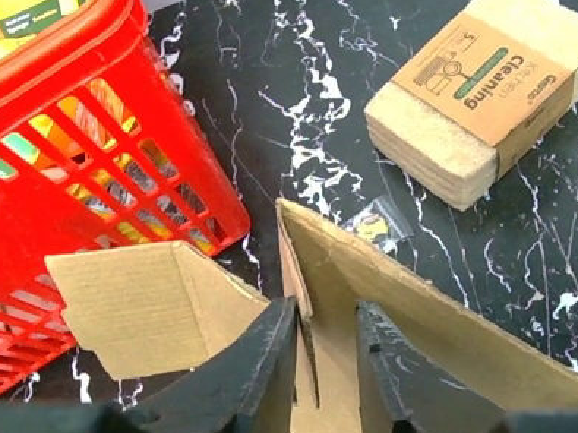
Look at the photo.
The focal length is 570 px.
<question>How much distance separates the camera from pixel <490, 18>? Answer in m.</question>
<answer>about 0.406 m</answer>
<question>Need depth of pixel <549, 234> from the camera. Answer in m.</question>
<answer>about 0.373 m</answer>
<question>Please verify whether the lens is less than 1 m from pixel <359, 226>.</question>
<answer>yes</answer>
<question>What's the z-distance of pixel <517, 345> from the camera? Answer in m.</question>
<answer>about 0.117 m</answer>
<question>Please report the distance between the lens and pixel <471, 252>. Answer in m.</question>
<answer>about 0.387 m</answer>
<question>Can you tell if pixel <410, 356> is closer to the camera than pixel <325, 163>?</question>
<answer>yes</answer>
